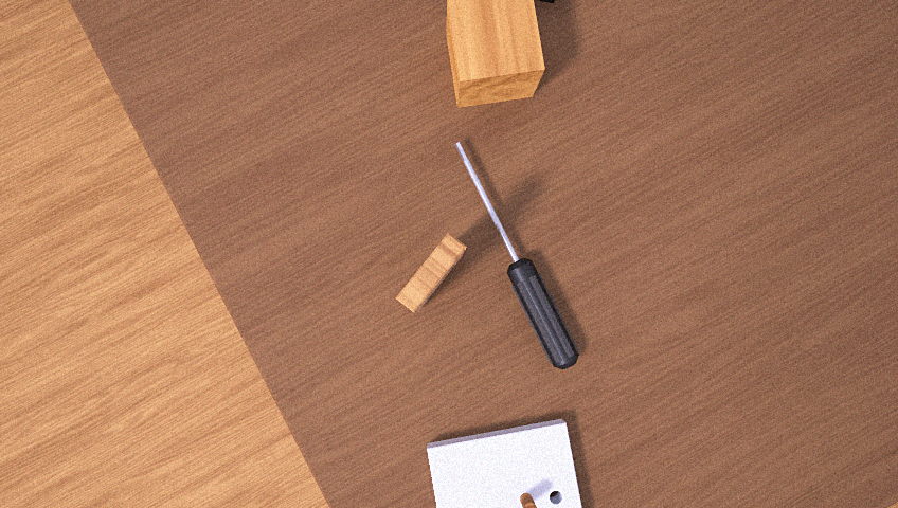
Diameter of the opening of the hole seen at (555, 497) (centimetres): 0.6
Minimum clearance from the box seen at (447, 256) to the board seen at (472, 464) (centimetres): 6.6
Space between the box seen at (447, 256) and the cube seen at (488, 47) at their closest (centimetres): 7.3
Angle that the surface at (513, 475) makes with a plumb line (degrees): 90
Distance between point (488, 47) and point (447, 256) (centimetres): 10.5
